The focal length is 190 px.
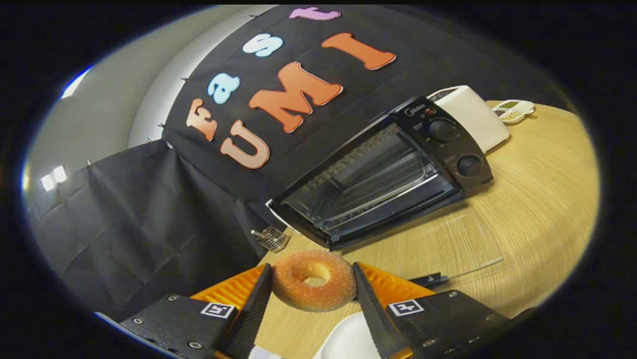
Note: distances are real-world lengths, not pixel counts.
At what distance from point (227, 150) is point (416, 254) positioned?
1.074m

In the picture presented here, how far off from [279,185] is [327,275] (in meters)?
0.973

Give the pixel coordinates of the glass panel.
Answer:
(434, 245)

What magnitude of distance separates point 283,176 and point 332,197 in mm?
590

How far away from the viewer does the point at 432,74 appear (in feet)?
1.874

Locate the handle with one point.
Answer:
(432,279)

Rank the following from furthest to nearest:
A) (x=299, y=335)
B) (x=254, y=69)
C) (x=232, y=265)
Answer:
(x=232, y=265), (x=254, y=69), (x=299, y=335)

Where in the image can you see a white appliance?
[479, 117]

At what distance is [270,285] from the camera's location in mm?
111

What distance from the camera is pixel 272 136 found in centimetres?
91.1

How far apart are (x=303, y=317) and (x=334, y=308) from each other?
0.253 meters

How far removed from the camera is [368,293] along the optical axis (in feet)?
0.275

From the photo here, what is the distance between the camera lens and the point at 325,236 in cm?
40.0

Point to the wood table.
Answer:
(524,214)

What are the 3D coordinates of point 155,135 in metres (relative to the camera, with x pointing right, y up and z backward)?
(-1.385, 0.473, -1.174)

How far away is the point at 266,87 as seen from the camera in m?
0.776

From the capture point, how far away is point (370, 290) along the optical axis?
0.087 m

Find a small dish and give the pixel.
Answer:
(515, 109)

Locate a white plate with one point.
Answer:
(346, 350)

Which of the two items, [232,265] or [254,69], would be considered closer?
[254,69]

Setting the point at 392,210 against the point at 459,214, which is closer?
the point at 459,214

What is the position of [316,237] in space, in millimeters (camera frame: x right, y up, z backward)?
(-5, -140, -395)

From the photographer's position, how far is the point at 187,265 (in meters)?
0.801
